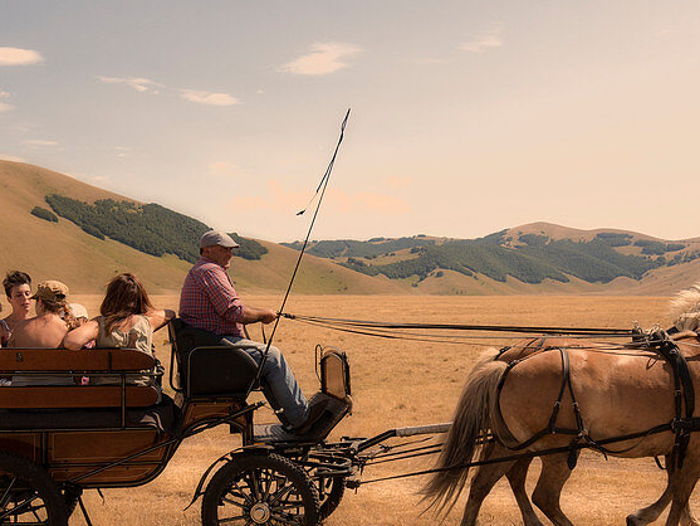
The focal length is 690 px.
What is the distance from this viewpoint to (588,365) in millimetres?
6498

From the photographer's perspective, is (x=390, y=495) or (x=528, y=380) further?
(x=390, y=495)

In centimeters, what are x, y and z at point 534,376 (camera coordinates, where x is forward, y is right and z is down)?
(656, 181, 112)

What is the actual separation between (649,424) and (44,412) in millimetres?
5470

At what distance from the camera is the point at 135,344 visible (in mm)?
6286

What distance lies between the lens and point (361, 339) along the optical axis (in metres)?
37.4

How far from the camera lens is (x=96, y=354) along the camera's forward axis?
580 centimetres

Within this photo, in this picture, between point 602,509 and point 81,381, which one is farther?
point 602,509

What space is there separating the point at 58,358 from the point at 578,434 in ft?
15.3

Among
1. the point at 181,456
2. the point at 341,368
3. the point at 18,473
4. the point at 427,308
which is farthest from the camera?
the point at 427,308

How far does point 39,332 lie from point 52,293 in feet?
1.29

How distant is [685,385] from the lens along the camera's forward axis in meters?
6.36

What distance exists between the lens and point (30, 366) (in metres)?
5.69

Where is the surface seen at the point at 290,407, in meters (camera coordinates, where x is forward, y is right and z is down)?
(6.56, -0.56, 1.40)

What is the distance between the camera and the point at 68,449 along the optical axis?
5.95m

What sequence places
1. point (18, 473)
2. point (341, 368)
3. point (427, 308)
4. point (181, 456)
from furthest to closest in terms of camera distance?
point (427, 308)
point (181, 456)
point (341, 368)
point (18, 473)

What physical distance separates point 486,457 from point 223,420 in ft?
8.96

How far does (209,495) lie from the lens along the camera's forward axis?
6.12 metres

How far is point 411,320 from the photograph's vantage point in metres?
55.6

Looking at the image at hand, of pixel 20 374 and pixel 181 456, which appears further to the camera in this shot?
pixel 181 456

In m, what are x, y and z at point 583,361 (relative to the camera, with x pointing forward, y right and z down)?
(6.53, 2.29, 0.97)

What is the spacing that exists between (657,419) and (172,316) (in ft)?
15.5

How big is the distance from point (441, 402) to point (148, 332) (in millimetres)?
12508
